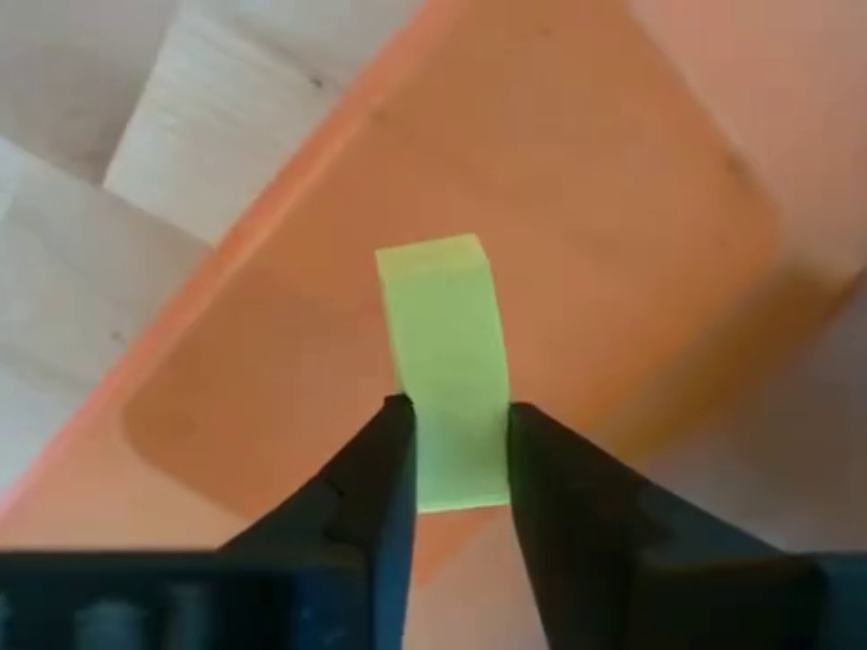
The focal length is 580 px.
Robot, how far are your fingertips from the yellow eraser at (441, 325)?
2.1 centimetres.
How big is the sideways gap from the hand to the orange bin at (598, 235), and which way?
3.9 centimetres to the right.
How far is the orange bin at (598, 235) beyond where the jaws currently end, along the gripper axis?
6.1 centimetres.
